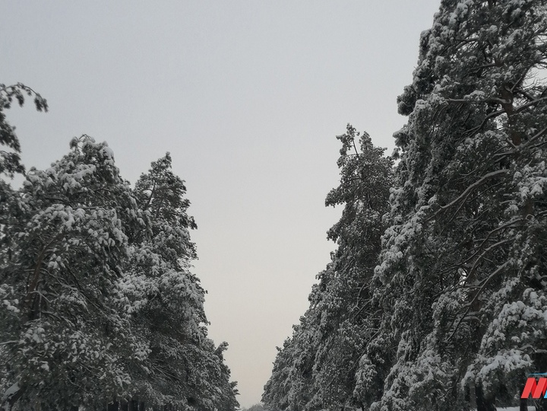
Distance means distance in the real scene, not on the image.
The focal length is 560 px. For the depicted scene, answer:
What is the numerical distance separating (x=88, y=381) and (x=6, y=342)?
2.71m

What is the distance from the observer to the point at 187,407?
2894cm

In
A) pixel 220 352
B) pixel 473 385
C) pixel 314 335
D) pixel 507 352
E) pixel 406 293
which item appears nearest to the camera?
pixel 507 352

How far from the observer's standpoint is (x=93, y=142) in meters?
18.0

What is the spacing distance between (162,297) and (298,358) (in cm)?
2021

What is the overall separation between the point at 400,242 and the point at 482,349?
3459 millimetres

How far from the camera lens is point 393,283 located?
1564 centimetres

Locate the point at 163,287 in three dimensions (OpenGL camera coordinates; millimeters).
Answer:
(-4773, -3552, -24422)

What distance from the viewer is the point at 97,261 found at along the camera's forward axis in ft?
56.3

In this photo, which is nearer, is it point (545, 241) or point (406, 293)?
point (545, 241)

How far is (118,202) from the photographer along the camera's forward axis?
1852 centimetres

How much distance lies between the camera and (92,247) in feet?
54.7

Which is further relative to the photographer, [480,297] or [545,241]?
[480,297]

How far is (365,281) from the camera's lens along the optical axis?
82.3 feet

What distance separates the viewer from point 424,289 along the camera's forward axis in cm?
1591

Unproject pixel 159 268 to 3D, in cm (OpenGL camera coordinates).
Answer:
(-515, -282, -2530)

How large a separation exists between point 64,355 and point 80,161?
5909 millimetres

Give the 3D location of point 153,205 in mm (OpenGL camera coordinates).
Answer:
(-6204, 17, -29125)

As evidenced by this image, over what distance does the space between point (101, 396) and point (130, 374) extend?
5.61 m

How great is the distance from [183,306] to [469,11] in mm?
16594

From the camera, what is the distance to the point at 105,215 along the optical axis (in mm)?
16484

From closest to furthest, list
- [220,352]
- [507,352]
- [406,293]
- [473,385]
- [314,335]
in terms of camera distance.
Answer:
[507,352] → [473,385] → [406,293] → [314,335] → [220,352]

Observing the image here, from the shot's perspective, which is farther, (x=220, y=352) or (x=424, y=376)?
(x=220, y=352)
